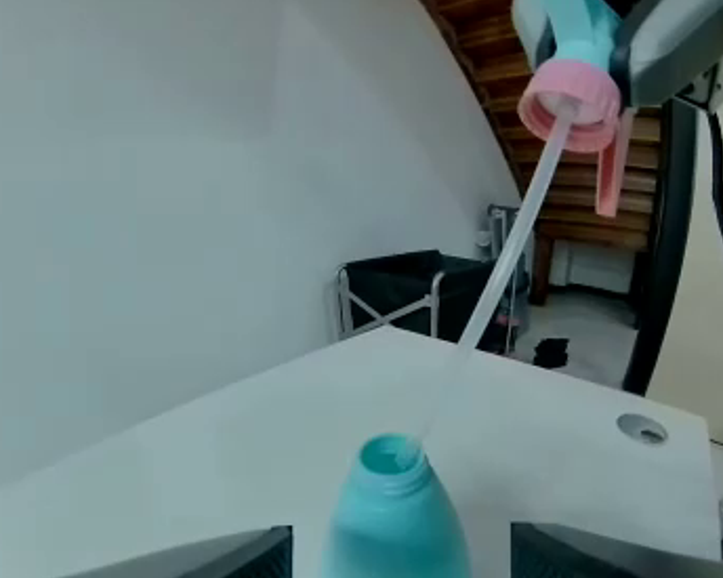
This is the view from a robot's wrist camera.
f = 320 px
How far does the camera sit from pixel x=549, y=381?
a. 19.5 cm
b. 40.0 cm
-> b
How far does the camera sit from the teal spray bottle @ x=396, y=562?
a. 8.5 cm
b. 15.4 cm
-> a
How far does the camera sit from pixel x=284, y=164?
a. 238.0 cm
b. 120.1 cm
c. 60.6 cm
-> b
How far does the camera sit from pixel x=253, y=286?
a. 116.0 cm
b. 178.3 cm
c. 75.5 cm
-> a
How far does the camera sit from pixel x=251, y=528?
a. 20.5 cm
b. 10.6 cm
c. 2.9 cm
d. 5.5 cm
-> a
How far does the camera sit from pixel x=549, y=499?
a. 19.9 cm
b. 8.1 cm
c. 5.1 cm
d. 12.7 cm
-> a
